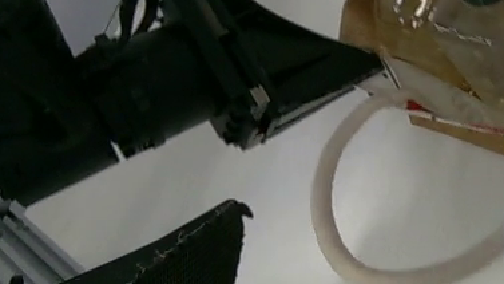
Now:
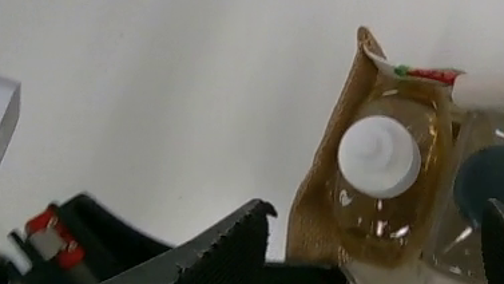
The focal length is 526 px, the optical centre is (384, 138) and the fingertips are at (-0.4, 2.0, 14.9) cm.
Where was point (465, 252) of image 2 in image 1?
[458, 18]
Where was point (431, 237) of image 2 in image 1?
[437, 15]
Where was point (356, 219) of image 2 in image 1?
[397, 19]
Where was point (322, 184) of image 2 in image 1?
out of view
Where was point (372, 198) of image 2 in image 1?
out of view
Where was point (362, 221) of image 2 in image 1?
[401, 21]
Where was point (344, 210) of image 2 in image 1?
[384, 11]
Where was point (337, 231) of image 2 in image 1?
[380, 32]
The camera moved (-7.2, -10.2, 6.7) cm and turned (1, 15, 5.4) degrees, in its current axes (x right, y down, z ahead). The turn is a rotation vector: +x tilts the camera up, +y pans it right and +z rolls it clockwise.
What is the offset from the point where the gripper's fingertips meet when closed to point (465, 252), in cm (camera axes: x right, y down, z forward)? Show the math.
In image 1: (458, 18)
Lens distortion: small
Without the rotation = (458, 18) rotated by (-1, -15, -5.4) degrees = (308, 28)
Shift in y = 28 - 252 = -224 px
Pixels from centre = 28 - 138 = -110 px
Depth = (focal length · move down - pixels from centre · move ahead) / shift = (526 · (-10.2) - (-110) · 6.7) / (-224) = (-5365.2 - (-737)) / (-224) = -4628.2 / (-224) = 20.7 cm
Right of the camera = (x - centre x) · depth / focal length = (465 - 384) · 20.7 / 526 = 3.2 cm
Down from the camera = (y - centre y) · depth / focal length = (252 - 138) · 20.7 / 526 = 4.5 cm
Offset = (right, down, depth) - fingertips = (3.2, 4.5, 20.7) - (-0.4, 2.0, 14.9) = (3.6, 2.5, 5.8) cm
Would closing now pinch that exact spot? no
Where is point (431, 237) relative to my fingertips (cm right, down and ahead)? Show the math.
In image 1: (437, 15)
Lens distortion: small
Without the rotation = (437, 15) rotated by (-1, -15, -5.4) degrees = (287, 25)
Shift in y = 25 - 237 = -212 px
Pixels from centre = 25 - 138 = -113 px
Depth = (focal length · move down - pixels from centre · move ahead) / shift = (526 · (-10.2) - (-113) · 6.7) / (-212) = (-5365.2 - (-757.1)) / (-212) = -4608.1 / (-212) = 21.7 cm
Right of the camera = (x - centre x) · depth / focal length = (431 - 384) · 21.7 / 526 = 1.9 cm
Down from the camera = (y - centre y) · depth / focal length = (237 - 138) · 21.7 / 526 = 4.1 cm
Offset = (right, down, depth) - fingertips = (1.9, 4.1, 21.7) - (-0.4, 2.0, 14.9) = (2.3, 2.1, 6.8) cm
Would closing now pinch that exact spot? no
